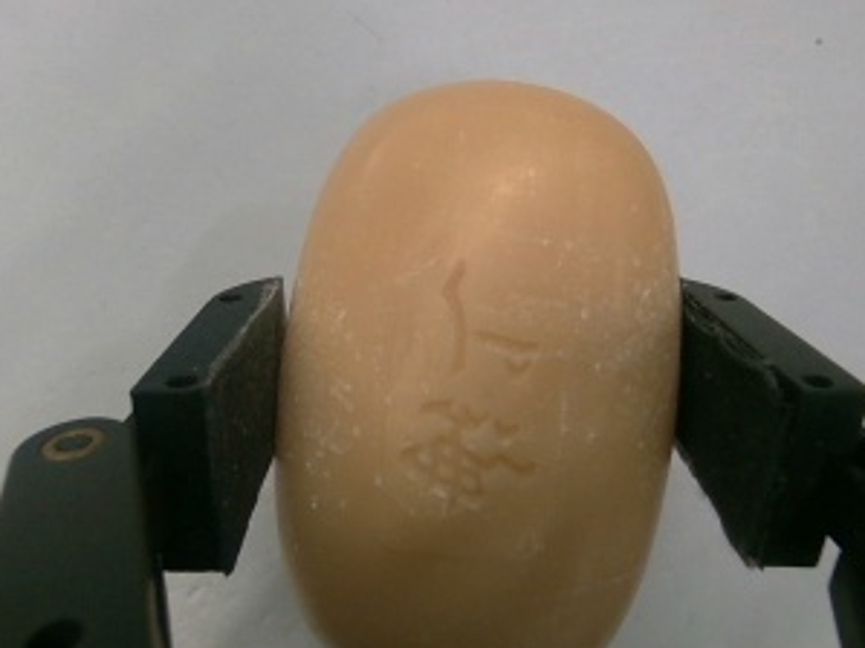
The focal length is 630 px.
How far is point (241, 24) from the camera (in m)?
0.152
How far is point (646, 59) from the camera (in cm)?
15.1
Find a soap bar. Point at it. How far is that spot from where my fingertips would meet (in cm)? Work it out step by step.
Where the fingertips would meet: at (459, 311), depth: about 10.8 cm
Soap bar: at (478, 354), depth: about 8.1 cm
Ahead = object depth - fingertip depth = 8.1 - 10.8 = -2.7 cm
Right of the fingertips: about 0.1 cm
Down from the fingertips: about 0.7 cm
Straight-line distance = sqrt(ahead^2 + right^2 + down^2) = sqrt((-2.7)^2 + 0.1^2 + 0.7^2) = 2.8 cm
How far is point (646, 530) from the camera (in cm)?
9.2
